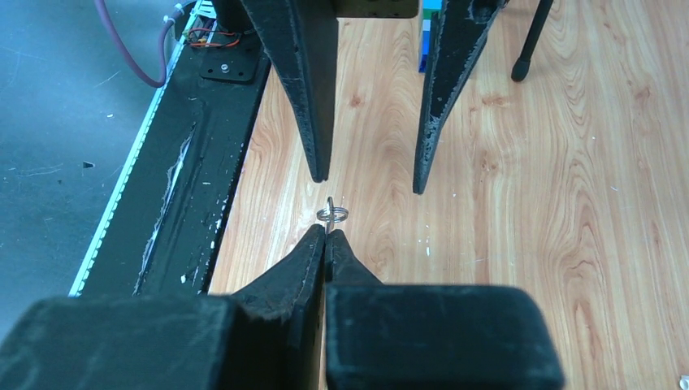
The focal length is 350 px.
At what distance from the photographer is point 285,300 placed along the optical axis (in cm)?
7.4

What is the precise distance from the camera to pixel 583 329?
0.32 metres

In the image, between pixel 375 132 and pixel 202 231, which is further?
pixel 375 132

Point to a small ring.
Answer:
(331, 214)

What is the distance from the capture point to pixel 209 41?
1.520ft

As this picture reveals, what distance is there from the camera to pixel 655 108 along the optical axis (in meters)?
0.41

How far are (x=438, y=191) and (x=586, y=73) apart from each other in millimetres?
260

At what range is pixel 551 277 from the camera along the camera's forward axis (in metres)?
0.34

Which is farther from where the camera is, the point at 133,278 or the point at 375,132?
the point at 375,132

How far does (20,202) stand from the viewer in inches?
15.00

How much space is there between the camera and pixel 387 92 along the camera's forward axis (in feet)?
1.42

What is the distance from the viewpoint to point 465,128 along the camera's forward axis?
0.41 metres

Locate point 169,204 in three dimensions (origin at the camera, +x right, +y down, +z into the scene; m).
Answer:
(-0.186, 0.012, 0.376)

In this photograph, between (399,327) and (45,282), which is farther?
(45,282)

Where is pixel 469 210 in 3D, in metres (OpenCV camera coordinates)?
(0.136, 0.019, 0.369)

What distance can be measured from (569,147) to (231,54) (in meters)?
0.43

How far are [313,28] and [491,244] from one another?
0.30 meters

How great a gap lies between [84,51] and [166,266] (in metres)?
0.33
